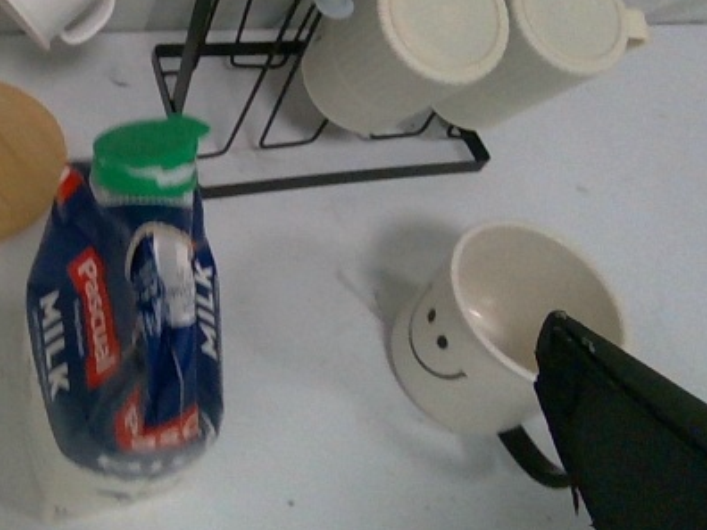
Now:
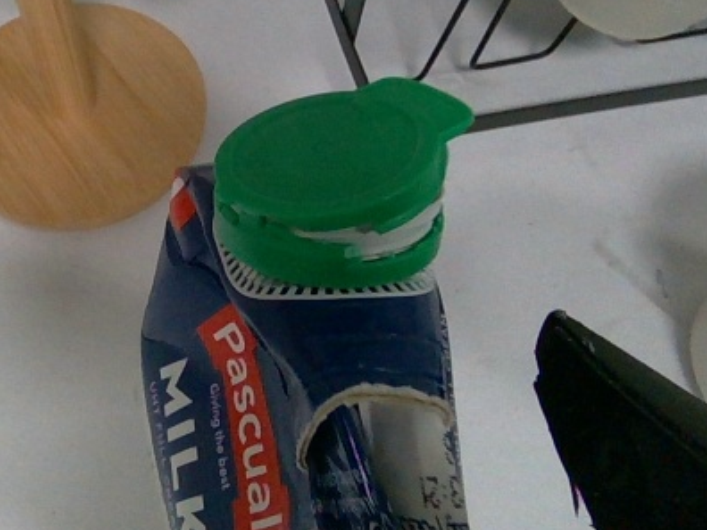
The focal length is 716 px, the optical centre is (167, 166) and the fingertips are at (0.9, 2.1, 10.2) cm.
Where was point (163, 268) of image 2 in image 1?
[48, 232]
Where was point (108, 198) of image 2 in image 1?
out of view
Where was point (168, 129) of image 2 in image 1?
[36, 176]
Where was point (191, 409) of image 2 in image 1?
[61, 318]
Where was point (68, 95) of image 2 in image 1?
out of view
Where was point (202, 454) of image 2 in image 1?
[68, 340]
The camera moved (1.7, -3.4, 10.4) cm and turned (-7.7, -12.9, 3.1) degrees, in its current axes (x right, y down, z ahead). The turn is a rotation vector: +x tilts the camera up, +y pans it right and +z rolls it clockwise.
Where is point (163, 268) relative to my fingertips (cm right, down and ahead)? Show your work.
Same point in image 1: (48, 232)
Lens distortion: small
Without the rotation = (48, 232) rotated by (7.7, 12.9, -3.1) degrees = (212, 137)
Shift in y = 137 − 268 = -131 px
Pixels from centre = 137 − 166 = -29 px
Depth = (focal length × move down − pixels from centre × move ahead) / shift = (716 × (-3.4) − (-29) × 10.4) / (-131) = (-2434.4 − (-301.6)) / (-131) = -2132.8 / (-131) = 16.3 cm
Right of the camera = (x − centre x) × depth / focal length = (163 − 167) × 16.3 / 716 = -0.1 cm
Down from the camera = (y − centre y) × depth / focal length = (268 − 166) × 16.3 / 716 = 2.3 cm
Offset = (right, down, depth) − fingertips = (-0.1, 2.3, 16.3) − (0.9, 2.1, 10.2) = (-1.0, 0.2, 6.1) cm
Between the fingers? no
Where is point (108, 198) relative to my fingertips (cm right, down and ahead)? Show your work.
Same point in image 1: out of view, so can't triangulate
Depth ≈ 31.3 cm
Right of the camera = (x − centre x) × depth / focal length = (108 − 167) × 31.3 / 716 = -2.6 cm
Down from the camera = (y − centre y) × depth / focal length = (198 − 166) × 31.3 / 716 = 1.4 cm
Offset = (right, down, depth) − fingertips = (-2.6, 1.4, 31.3) − (0.9, 2.1, 10.2) = (-3.5, -0.7, 21.1) cm
Between the fingers? no
